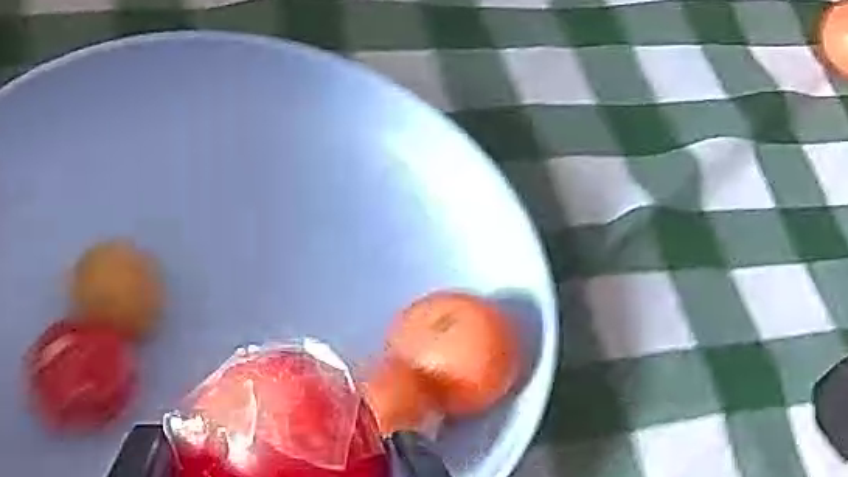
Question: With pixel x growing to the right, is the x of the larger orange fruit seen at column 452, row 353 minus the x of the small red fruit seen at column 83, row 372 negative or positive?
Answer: Positive

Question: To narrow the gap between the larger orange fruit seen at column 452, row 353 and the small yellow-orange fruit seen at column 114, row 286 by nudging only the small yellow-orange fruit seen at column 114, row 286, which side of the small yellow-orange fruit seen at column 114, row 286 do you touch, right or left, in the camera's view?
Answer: Left

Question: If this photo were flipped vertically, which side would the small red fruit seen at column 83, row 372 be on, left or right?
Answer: Left

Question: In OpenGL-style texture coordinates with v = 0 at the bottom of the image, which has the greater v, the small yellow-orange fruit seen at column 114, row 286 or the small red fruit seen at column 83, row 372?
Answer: The small yellow-orange fruit

